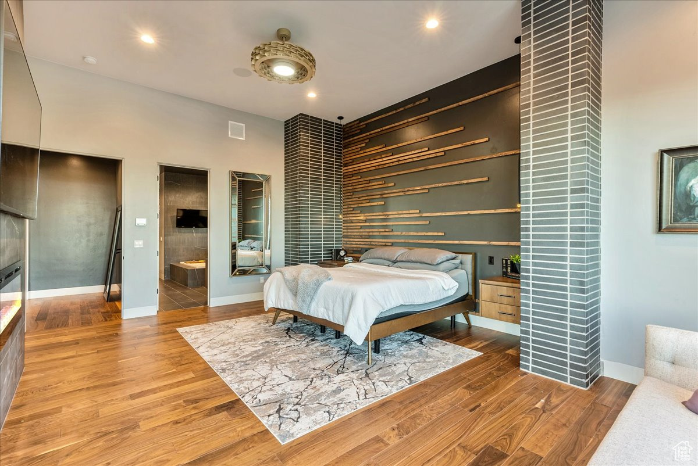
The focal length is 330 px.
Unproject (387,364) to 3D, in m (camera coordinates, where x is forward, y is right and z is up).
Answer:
(2.96, 0.35, -1.18)

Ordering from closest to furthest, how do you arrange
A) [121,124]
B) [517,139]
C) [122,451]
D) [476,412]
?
[122,451]
[476,412]
[517,139]
[121,124]

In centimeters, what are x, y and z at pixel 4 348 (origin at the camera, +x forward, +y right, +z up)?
(205, -214, -72)

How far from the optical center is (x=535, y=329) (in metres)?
2.77

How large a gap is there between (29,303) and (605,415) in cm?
758

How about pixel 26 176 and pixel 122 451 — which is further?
pixel 26 176

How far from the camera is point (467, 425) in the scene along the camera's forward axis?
2.04 metres

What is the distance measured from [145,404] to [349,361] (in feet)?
5.25

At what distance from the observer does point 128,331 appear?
12.9 feet

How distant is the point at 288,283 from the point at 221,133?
310 centimetres

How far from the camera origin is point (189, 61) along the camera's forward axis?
3955mm

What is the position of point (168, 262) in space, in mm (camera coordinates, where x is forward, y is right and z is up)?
(7973, -4350, -724)

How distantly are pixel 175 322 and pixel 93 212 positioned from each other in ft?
11.7

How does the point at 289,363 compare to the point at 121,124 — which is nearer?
the point at 289,363

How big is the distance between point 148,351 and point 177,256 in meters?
5.30

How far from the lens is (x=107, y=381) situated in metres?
2.62

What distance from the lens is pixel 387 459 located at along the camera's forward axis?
1.73 meters

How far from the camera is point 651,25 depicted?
8.29 ft

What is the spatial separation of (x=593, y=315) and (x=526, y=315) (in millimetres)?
475

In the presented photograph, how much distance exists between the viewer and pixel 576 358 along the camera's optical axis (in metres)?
2.54

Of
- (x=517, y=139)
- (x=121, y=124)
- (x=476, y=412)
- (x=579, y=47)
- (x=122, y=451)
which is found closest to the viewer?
(x=122, y=451)

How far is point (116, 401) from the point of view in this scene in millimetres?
2311

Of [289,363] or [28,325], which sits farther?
[28,325]
